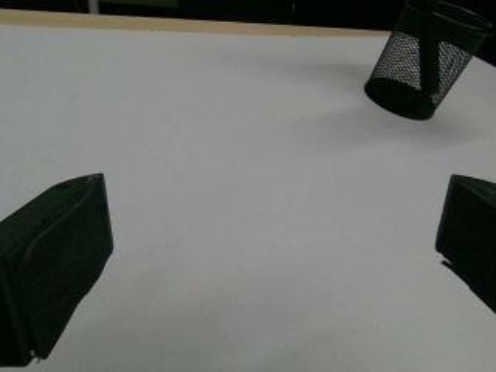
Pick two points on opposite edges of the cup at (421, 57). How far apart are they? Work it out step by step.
Actual size ≈ 7.7 cm
Edge pixels: (388, 41), (459, 75)
Size in pixels = √((459 − 388)² + (75 − 41)²) = 79 px
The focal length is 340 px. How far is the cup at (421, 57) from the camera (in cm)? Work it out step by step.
Depth = focal length × actual size / size in pixels = 340 × 7.7 / 79 = 33.1 cm
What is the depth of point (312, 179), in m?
0.246
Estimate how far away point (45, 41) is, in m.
0.301
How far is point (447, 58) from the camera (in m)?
0.316
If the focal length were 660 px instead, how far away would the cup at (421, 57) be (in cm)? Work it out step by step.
Depth = focal length × actual size / size in pixels = 660 × 7.7 / 79 = 64.3 cm
